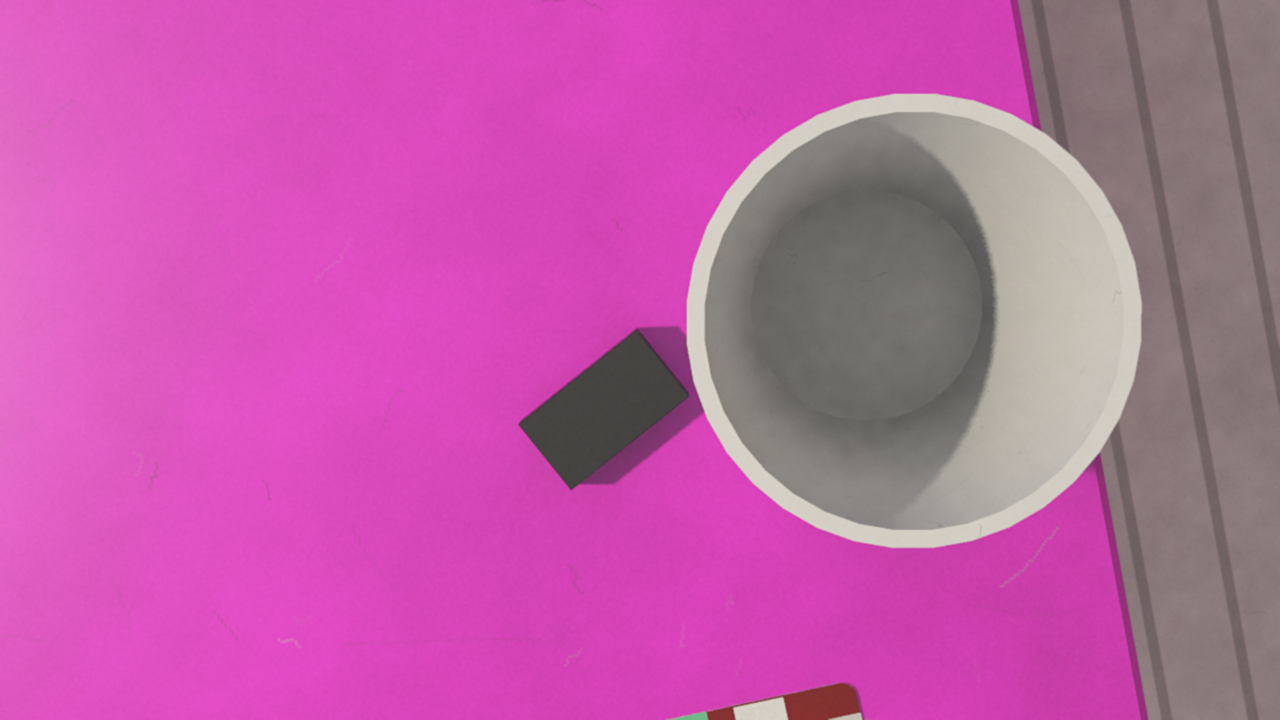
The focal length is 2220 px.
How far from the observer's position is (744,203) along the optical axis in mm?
380

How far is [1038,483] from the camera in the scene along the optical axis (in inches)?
14.94

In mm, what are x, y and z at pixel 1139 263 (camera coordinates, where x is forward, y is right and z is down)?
(1109, 249, -48)

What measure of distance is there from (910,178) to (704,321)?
8.2 centimetres

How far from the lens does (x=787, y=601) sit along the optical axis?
1.538 ft

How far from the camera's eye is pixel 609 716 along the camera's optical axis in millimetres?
470

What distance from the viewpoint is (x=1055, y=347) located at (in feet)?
1.35

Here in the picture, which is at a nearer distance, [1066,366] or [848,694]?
[1066,366]

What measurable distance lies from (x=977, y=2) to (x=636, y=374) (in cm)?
10.5

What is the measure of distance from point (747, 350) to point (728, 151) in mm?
48

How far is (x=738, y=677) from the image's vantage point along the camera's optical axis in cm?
47.0

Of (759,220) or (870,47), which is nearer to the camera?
(759,220)

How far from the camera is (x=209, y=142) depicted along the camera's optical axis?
0.46 metres

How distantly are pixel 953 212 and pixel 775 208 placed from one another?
0.04m

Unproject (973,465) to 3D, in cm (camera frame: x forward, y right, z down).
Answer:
(40.8, 6.1, 1.9)

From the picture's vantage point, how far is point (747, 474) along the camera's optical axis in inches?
14.87

